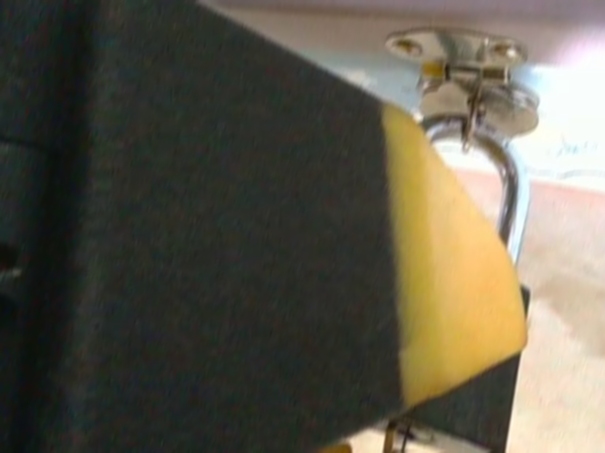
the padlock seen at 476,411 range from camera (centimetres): 8.9
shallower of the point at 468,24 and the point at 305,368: point at 305,368
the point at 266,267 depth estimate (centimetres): 6.2
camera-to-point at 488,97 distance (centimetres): 11.2
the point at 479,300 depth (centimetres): 7.6
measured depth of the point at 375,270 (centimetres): 6.6
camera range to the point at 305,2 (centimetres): 10.4
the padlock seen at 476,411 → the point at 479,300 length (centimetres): 2.3
